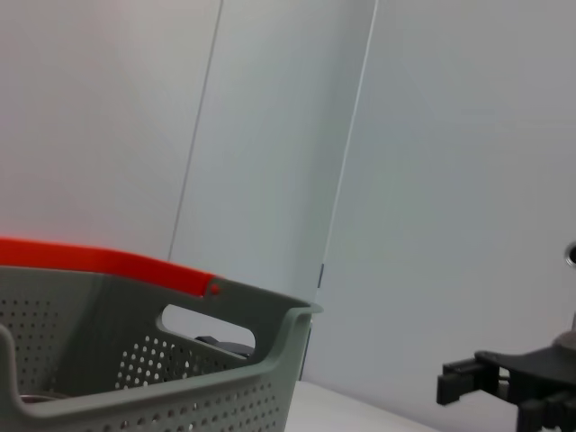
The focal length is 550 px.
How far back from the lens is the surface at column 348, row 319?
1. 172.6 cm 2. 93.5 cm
2
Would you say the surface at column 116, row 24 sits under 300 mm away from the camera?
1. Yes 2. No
2
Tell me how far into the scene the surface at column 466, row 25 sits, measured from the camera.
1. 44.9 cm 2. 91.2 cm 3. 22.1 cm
2
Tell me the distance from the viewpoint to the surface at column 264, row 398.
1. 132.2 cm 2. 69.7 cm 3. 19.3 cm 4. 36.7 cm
4
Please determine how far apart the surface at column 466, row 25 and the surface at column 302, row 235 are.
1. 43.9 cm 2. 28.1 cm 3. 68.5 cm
1
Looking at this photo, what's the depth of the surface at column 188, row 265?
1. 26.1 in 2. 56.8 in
1
